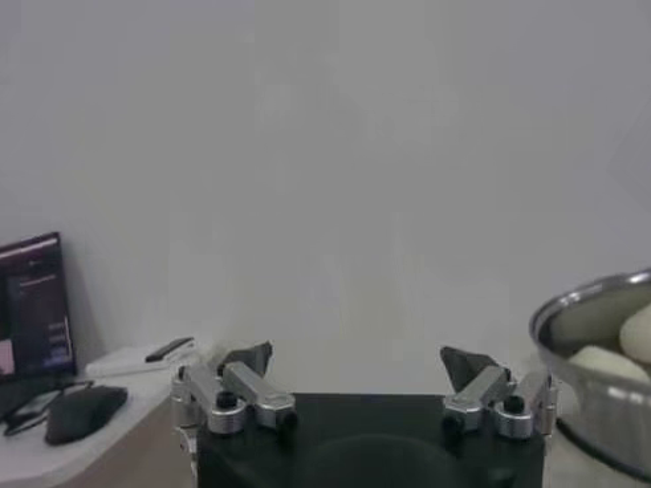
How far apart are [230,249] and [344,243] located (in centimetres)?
19.5

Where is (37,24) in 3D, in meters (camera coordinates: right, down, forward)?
(-0.506, -0.386, 0.780)

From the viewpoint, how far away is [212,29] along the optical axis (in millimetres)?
709

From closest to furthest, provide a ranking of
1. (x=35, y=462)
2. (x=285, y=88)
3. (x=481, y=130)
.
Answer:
(x=35, y=462), (x=481, y=130), (x=285, y=88)

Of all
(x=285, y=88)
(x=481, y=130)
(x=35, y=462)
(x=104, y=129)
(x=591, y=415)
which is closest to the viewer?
(x=591, y=415)

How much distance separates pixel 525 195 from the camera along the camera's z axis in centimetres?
61.9

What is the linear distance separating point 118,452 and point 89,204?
0.470 m

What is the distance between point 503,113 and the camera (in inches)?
24.24

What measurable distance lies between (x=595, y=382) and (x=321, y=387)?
19.74 inches

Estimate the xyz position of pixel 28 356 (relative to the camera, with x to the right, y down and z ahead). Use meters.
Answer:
(-0.526, 0.198, 0.784)

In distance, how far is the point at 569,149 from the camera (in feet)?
1.961

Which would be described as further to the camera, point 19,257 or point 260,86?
point 19,257

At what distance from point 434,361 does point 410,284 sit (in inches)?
5.02

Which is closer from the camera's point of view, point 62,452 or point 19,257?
point 62,452

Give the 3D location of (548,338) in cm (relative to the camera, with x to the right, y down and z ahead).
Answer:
(21.8, 9.3, 41.6)

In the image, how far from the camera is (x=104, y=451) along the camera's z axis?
0.457 meters

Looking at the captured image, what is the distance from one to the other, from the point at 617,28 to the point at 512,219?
0.941ft

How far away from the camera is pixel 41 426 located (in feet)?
1.785

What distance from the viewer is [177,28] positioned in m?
0.723

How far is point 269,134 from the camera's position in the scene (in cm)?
70.2

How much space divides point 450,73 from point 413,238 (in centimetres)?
24.6

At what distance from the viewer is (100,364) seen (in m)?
0.725

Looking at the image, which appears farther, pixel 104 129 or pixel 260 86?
pixel 104 129
